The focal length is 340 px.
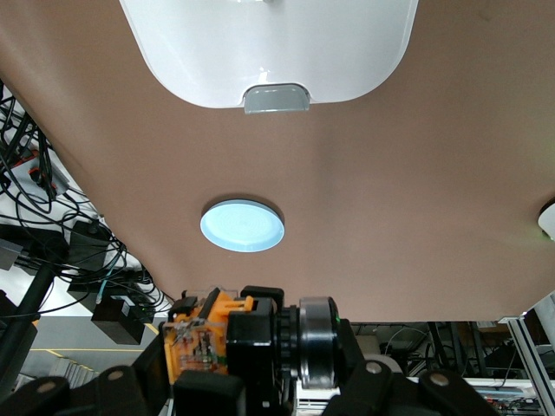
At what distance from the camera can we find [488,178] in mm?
618

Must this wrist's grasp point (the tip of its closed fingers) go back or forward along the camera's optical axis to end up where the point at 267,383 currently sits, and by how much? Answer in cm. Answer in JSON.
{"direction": "back", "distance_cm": 4.1}

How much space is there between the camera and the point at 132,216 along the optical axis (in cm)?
75.0

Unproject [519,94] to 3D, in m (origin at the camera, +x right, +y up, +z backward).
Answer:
(0.349, 0.168, -0.482)

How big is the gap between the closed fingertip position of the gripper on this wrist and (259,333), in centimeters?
4.5

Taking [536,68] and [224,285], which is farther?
[224,285]

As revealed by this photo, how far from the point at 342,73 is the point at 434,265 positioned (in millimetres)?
730

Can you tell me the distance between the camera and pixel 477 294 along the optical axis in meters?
1.019

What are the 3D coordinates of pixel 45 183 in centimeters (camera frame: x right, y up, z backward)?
(-43.4, 4.8, -61.7)

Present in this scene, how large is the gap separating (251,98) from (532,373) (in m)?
1.406

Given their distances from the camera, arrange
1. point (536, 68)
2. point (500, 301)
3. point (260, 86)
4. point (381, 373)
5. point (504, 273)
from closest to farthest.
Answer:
point (381, 373), point (260, 86), point (536, 68), point (504, 273), point (500, 301)

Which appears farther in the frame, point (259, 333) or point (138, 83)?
point (138, 83)

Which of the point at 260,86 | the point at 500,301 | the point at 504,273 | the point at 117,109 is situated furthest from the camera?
the point at 500,301

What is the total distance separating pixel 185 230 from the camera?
78.8cm

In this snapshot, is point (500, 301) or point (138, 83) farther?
point (500, 301)

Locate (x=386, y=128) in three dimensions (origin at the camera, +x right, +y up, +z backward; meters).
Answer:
(0.172, 0.130, -0.539)

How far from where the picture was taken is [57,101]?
0.519 meters

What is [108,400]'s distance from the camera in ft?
0.312

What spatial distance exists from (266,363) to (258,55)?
0.258 metres

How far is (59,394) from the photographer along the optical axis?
0.099 m

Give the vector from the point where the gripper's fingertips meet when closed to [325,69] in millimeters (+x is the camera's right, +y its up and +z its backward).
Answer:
(53, 186, -139)

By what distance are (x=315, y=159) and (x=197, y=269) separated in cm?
52.5

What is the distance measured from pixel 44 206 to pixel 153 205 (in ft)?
0.851

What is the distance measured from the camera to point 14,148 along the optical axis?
0.583 m

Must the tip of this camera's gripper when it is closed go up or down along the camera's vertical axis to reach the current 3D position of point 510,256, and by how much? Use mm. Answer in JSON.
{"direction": "down", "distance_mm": 57}

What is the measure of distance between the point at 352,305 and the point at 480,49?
2.815ft

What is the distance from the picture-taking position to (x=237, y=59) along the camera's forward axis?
0.298 m
